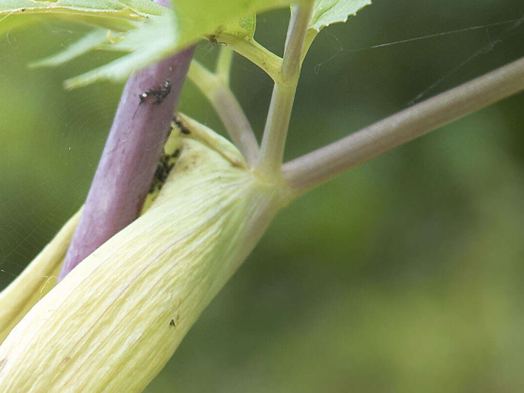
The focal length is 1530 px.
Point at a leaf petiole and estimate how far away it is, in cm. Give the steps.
Position in the image: (225, 104)
Edge pixels: (193, 60), (255, 163)
Span in pixels = sqrt((255 - 193)^2 + (163 - 60)^2) = 120 px
Actual span ≈ 1.9 cm
Depth = focal length * actual span / span in pixels = 1530 * 1.9 / 120 = 24.2 cm
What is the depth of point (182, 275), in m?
0.220
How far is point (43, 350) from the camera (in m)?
0.218
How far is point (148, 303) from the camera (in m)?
0.218
